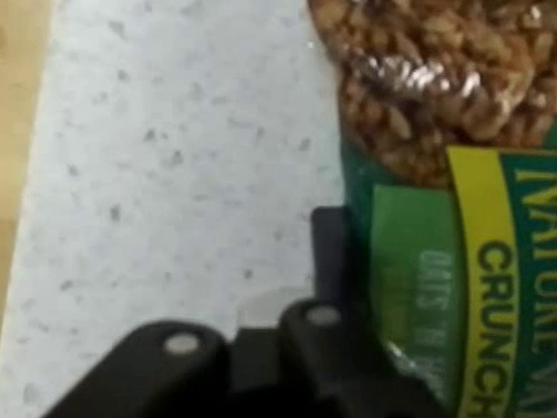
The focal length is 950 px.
> The spot at pixel (13, 366) is how far from the camera? I need it in meters.
0.188 metres
> Estimate, in the real 3D scene, the distance from the spot at pixel (151, 311) to the green granola bar wrapper at (473, 46). I need it in meters.
0.084 metres
> What depth would a depth sensor at the camera report for the spot at pixel (93, 124)? I need it in meters.
0.170 metres
> From this vantage point, how far off is the green granola bar wrapper at (473, 46)? I need it in meters.
0.132 metres
> Tell me by how much the spot at pixel (151, 311) is farther from the camera than the spot at pixel (361, 168). I need it in meters.
0.041 metres
> How far is the spot at pixel (361, 168) from the spot at pixel (132, 141)? I need it in meters.
0.049 metres
> From where the camera sits, does the spot at pixel (132, 141) lie nearer than the spot at pixel (39, 55)?
yep
